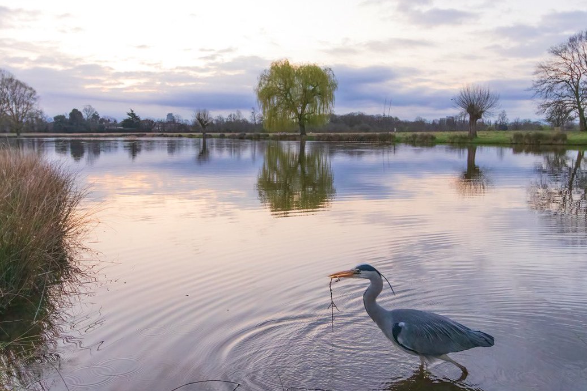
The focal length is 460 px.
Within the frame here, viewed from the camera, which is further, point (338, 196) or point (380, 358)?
point (338, 196)

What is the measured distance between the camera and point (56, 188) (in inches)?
334

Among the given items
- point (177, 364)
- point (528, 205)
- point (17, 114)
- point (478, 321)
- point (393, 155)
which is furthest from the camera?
point (17, 114)

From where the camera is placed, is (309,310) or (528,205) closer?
(309,310)

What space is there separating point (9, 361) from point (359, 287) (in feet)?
13.9

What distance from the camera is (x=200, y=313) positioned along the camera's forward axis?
5.52 metres

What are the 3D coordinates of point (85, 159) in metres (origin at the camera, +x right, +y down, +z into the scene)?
(-12.52, -2.17, 27.21)

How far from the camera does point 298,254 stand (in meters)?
7.90

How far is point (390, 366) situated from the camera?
447 cm

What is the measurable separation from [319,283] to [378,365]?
7.04 feet

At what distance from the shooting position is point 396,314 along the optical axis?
14.4 feet

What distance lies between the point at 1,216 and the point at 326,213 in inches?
287

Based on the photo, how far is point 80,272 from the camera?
23.0 feet

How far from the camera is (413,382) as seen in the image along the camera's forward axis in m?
4.26

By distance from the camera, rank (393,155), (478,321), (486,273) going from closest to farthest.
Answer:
(478,321)
(486,273)
(393,155)

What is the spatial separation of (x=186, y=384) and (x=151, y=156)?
28793 millimetres

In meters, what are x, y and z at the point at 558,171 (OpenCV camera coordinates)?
(11.80, -1.07, 20.94)

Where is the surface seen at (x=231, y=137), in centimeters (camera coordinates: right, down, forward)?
(-946, -871, 6929)

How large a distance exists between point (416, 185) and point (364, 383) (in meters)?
13.3

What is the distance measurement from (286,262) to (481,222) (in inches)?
203

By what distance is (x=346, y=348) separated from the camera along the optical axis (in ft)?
15.6

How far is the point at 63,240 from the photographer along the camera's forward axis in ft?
25.8
